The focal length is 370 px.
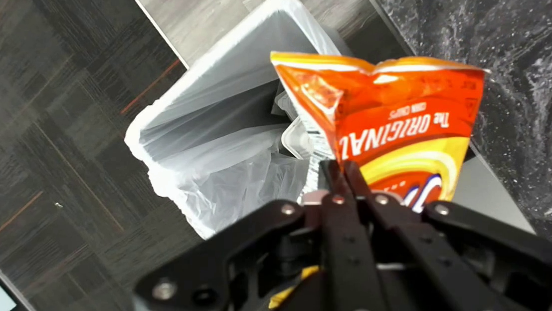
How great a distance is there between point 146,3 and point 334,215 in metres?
1.38

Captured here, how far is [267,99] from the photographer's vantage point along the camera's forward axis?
97.6 cm

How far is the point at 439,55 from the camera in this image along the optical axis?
1.067ft

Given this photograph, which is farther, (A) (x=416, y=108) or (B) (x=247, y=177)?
(B) (x=247, y=177)

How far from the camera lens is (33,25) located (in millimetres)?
1426

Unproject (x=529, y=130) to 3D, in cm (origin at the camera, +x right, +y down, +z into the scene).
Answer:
(22.7, -2.2, 32.8)

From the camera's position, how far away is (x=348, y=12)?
3.727ft

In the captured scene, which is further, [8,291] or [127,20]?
[8,291]

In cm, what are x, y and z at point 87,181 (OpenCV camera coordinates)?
(-83.4, 11.6, 161.3)

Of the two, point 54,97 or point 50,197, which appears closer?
point 54,97

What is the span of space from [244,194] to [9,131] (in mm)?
1457

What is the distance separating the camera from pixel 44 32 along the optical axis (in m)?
1.42

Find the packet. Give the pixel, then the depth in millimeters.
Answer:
(408, 106), 171 millimeters

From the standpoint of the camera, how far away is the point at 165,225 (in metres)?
1.60

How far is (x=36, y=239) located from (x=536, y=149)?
2.07 meters

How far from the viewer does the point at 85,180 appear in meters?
1.61

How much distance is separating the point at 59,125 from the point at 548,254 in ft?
5.79

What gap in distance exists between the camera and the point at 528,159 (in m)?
0.34
